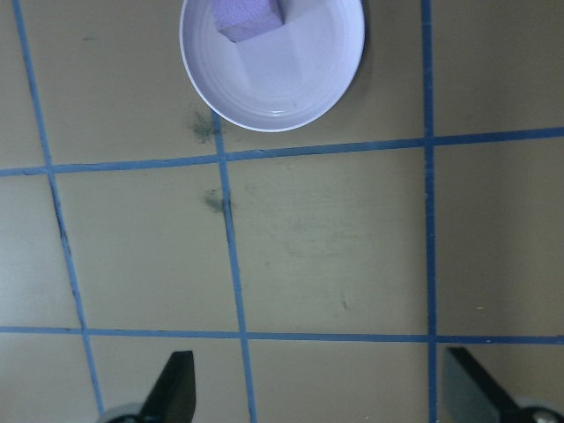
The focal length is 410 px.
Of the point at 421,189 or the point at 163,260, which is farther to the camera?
the point at 163,260

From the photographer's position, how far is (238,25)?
1.297 ft

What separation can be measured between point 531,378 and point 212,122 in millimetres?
486

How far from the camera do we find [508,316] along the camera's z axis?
470 millimetres

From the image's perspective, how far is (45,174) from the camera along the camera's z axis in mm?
543

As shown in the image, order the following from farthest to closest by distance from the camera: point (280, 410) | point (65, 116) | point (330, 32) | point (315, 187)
point (280, 410)
point (65, 116)
point (315, 187)
point (330, 32)

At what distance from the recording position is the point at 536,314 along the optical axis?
463 millimetres

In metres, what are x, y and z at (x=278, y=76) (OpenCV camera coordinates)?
(-0.009, -0.149, 0.456)

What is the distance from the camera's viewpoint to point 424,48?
426 millimetres

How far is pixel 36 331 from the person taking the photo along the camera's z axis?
0.60 meters

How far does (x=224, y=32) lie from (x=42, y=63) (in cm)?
26.7

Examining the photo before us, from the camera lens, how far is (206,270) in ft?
1.74

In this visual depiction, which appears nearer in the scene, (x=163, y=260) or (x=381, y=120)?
(x=381, y=120)

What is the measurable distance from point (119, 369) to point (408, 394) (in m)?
0.41

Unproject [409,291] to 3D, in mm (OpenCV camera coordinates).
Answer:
(146, 98, 486)

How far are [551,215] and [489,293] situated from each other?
0.357 ft

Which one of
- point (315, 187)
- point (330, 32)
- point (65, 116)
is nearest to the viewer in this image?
point (330, 32)

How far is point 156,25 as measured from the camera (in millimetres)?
471

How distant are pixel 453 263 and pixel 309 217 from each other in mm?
174

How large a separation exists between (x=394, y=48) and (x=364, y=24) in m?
0.04

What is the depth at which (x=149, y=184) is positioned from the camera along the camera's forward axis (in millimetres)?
518

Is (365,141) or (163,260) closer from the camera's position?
(365,141)

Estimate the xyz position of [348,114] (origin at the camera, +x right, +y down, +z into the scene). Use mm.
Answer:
(69, -106, 454)
